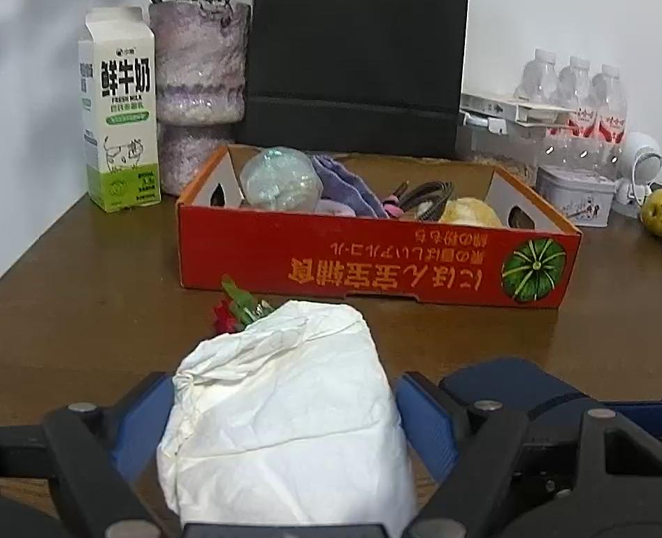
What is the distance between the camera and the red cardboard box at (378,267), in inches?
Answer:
about 15.7 inches
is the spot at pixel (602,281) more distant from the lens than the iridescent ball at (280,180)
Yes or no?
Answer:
yes
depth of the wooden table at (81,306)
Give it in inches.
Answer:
about 14.4 inches
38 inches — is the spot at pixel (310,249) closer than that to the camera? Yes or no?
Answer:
yes
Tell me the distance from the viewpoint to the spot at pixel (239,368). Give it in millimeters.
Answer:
about 147 millimeters
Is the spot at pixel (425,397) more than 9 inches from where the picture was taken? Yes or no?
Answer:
no
